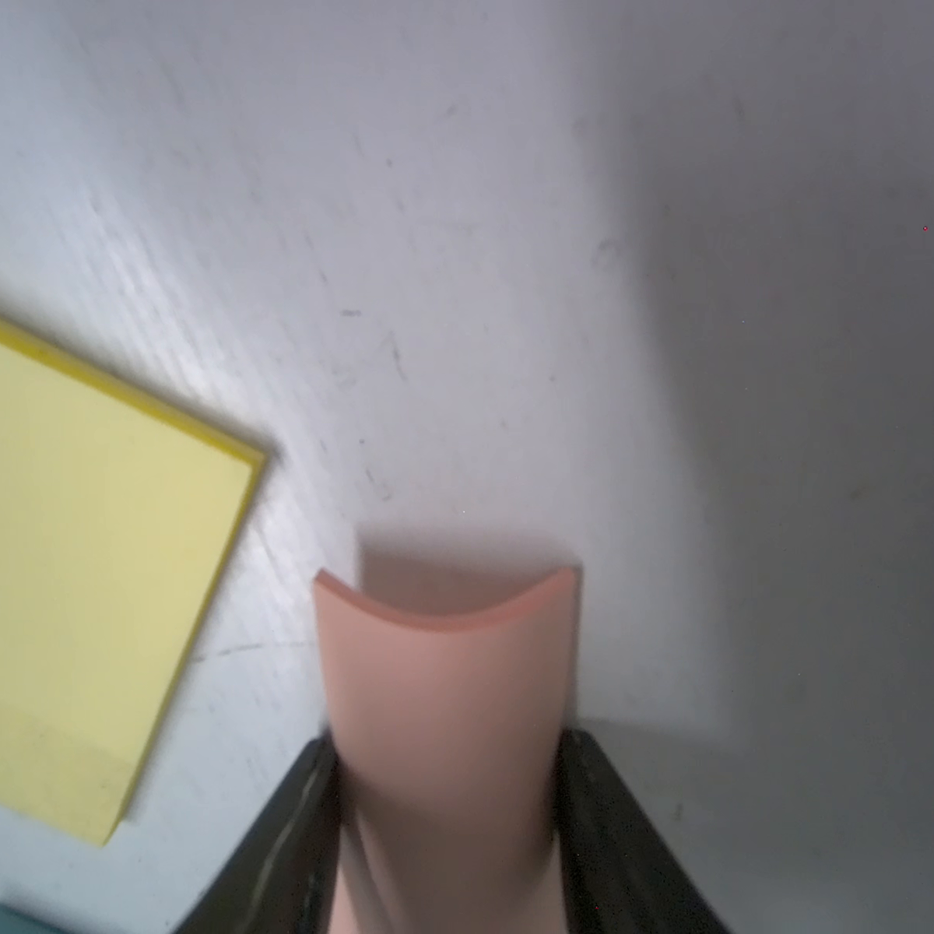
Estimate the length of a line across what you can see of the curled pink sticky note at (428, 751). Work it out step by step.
Physical size: about 3.2 cm
Edge pixels: (338, 751), (555, 751)
Size in pixels = 555 - 338 = 217 px
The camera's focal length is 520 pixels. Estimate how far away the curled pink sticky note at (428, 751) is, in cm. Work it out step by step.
Distance from the camera = focal length * physical size / size in pixels = 520 * 3.2 / 217 = 7.7 cm
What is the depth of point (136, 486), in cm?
7.2
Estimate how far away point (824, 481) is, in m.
0.070
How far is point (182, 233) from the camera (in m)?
0.066
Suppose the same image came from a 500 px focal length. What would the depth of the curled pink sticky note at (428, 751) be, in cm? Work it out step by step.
Distance from the camera = focal length * physical size / size in pixels = 500 * 3.2 / 217 = 7.4 cm
